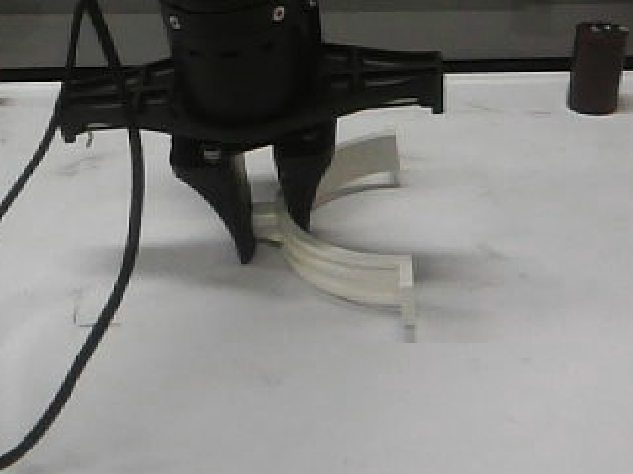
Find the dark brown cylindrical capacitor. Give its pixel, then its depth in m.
(600, 47), 0.574 m
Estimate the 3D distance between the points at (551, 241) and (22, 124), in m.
0.325
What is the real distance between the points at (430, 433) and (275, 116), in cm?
13.3
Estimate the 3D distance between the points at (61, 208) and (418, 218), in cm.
18.3
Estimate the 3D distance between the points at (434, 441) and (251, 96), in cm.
14.4
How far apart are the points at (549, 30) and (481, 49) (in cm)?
4.8
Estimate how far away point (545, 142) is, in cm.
56.3
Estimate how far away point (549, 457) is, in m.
0.330
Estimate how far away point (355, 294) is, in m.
0.406
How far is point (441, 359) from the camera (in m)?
0.378
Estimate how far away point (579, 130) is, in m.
0.576
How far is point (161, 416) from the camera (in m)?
0.352
